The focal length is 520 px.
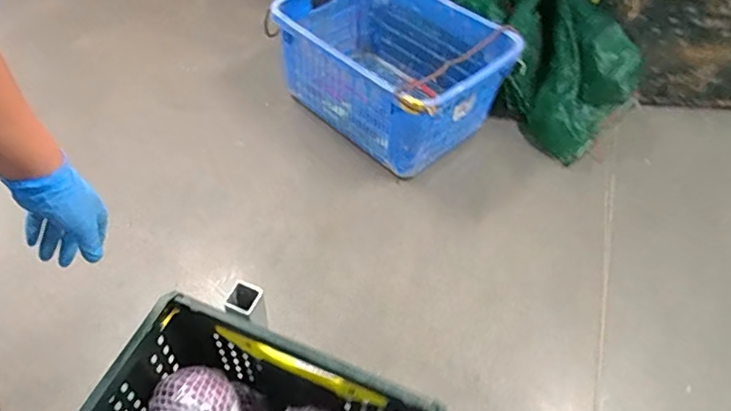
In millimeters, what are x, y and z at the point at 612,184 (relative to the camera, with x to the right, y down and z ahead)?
(670, -59, 1463)

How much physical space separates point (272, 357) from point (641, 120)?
65.50 inches

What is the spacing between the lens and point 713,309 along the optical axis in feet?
4.268

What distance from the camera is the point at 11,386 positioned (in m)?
0.987

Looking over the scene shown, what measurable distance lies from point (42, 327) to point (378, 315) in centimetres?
74.9

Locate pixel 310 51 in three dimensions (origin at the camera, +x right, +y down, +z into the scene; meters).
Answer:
(-0.154, -0.417, 1.385)

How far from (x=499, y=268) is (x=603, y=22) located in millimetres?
808

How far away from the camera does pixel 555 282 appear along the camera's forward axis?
1.304m

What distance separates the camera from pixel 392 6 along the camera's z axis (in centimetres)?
163.5

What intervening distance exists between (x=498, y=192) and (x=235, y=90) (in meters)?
0.912

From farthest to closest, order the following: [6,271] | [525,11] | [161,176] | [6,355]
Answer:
1. [525,11]
2. [161,176]
3. [6,271]
4. [6,355]

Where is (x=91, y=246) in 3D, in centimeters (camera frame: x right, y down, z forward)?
(-31.2, 4.6, 56.5)

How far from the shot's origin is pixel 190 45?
190.0 centimetres

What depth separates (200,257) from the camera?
1.242 meters

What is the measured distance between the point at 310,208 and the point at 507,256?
0.517 m

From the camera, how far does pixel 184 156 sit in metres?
1.457

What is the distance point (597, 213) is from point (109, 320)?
1254 mm

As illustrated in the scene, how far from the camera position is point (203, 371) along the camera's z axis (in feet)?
2.325

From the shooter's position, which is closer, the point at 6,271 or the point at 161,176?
the point at 6,271

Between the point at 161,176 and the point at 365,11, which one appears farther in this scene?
the point at 365,11

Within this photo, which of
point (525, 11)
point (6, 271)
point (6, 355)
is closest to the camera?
point (6, 355)

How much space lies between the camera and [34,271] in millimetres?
1189

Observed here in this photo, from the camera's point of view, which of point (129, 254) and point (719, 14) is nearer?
point (129, 254)
